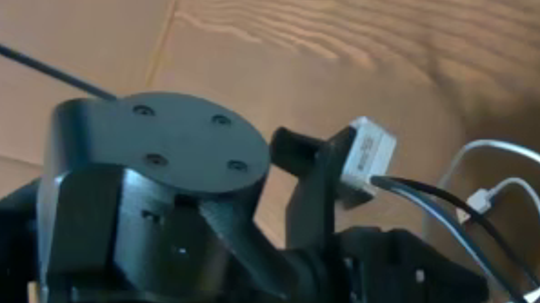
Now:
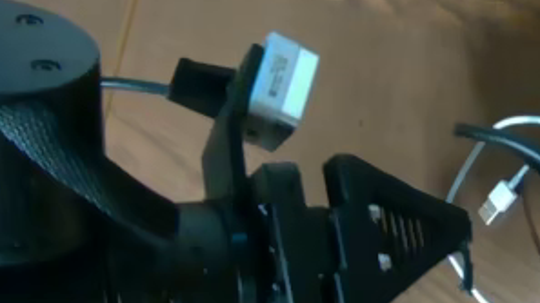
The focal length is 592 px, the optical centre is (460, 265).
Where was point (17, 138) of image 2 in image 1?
moved
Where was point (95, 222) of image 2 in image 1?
moved
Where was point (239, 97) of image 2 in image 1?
moved
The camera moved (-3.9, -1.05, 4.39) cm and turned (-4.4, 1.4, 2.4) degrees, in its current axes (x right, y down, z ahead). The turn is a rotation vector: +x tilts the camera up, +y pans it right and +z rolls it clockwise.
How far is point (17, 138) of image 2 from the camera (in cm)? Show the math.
Match in image 1: it moved, so can't triangulate
Depth by eye ≈ 15.2 cm
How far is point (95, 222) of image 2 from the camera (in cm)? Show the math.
Match in image 1: it moved, so can't triangulate
Depth by eye ≈ 19.6 cm
